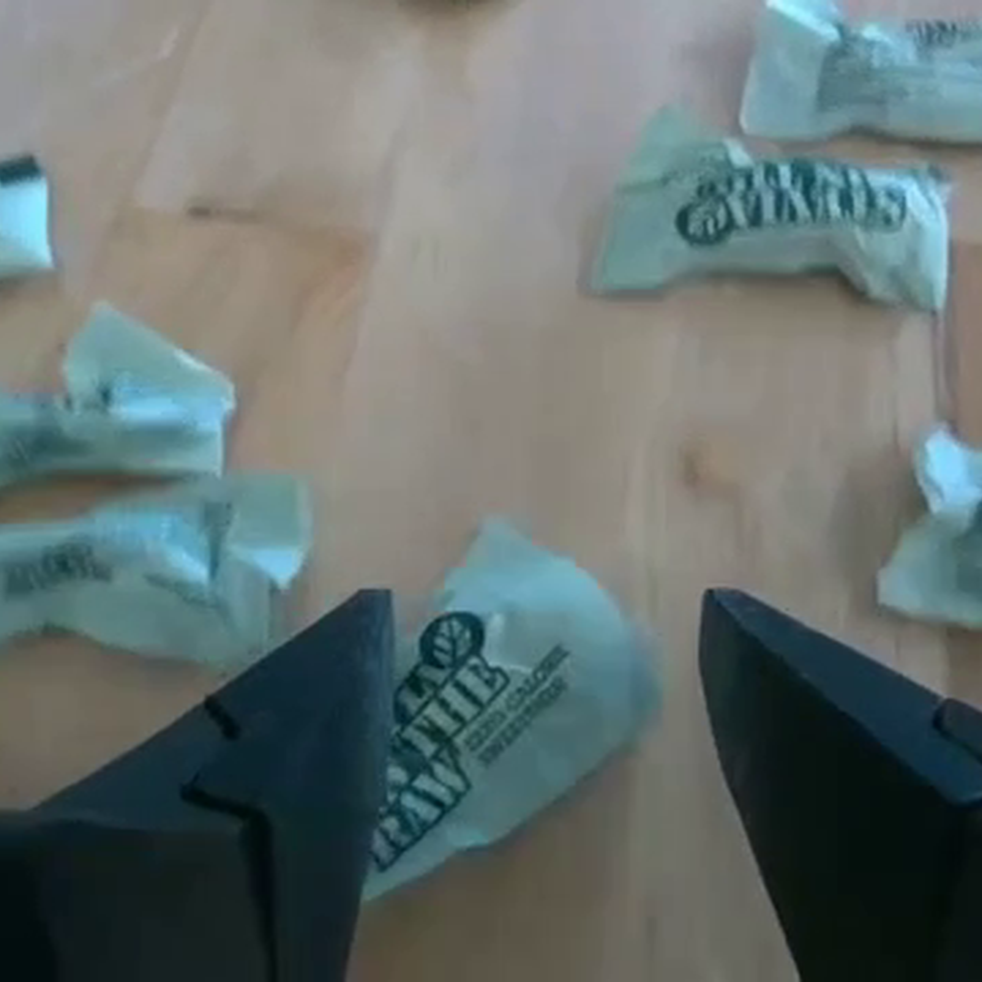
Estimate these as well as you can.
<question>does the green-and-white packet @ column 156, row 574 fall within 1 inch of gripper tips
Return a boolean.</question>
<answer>False</answer>
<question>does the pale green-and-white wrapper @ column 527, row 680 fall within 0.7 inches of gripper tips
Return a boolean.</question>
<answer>True</answer>
